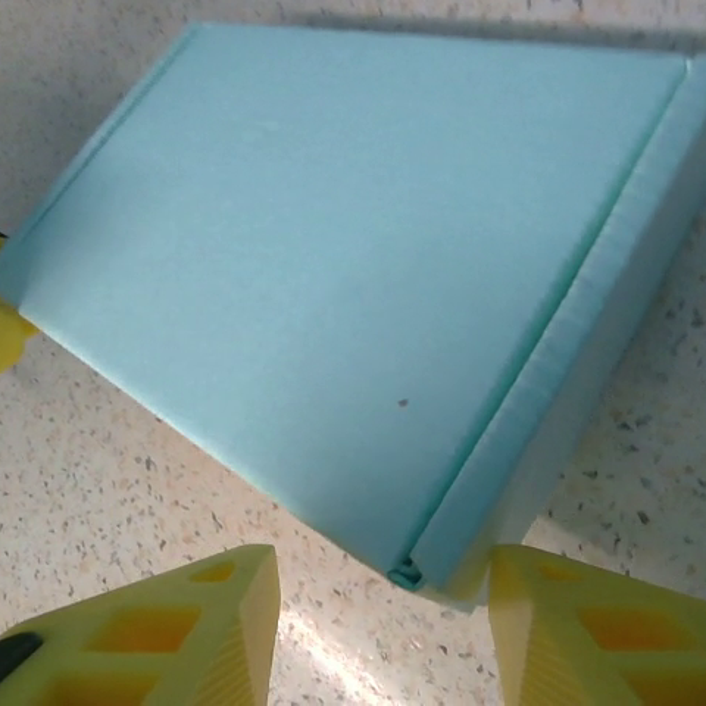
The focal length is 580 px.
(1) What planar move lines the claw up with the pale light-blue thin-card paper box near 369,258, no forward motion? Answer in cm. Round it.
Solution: It needs 0 centimeters to the left and 4 centimeters up.
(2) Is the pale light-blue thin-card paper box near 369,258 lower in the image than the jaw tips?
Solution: No.
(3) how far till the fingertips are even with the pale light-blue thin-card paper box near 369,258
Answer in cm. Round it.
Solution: About 4 centimeters, forward only.
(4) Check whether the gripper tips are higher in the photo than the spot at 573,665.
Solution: Yes.
